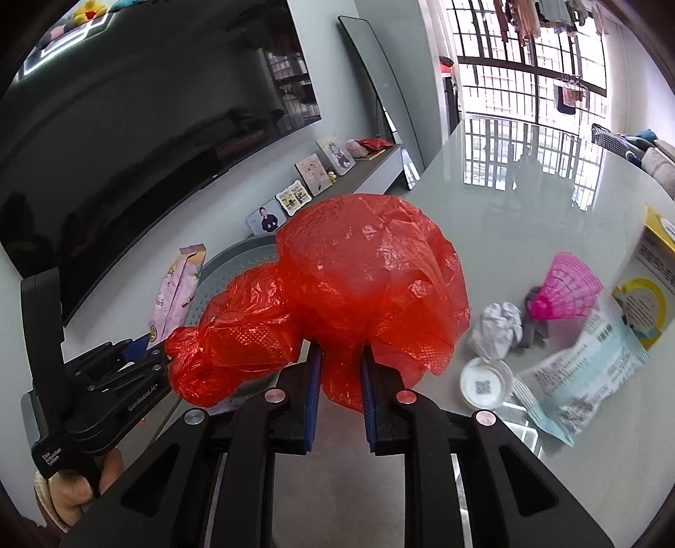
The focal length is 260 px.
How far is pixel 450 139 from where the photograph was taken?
526 mm

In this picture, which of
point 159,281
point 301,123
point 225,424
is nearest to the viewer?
point 225,424

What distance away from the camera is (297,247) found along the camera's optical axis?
0.332ft

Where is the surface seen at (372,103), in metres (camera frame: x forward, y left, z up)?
(1.653, -0.269, 1.445)

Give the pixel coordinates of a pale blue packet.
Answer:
(590,375)

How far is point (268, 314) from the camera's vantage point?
0.314 feet

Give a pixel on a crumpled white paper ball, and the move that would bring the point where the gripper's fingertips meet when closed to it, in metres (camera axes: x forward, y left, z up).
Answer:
(495, 324), offset (0.027, -0.109, 0.011)

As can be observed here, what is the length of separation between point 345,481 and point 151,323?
0.201m

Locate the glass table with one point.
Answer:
(527, 210)

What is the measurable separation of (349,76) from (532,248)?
5.928 feet

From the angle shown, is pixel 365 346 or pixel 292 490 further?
pixel 292 490

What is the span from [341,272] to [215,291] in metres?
0.386

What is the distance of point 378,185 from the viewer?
1.406 meters

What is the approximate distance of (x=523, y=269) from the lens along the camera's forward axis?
21.6 cm

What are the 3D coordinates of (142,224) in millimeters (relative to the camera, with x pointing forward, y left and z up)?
(602, 591, 190)

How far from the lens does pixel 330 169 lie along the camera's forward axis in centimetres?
129.1

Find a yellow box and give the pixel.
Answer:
(654, 269)

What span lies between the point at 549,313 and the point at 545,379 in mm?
50

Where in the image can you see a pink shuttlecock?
(563, 286)

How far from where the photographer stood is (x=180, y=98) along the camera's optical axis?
55.1 centimetres

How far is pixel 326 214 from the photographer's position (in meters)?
0.110

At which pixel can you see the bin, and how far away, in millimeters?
(228, 269), 418 millimeters

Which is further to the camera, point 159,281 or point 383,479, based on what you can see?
point 159,281
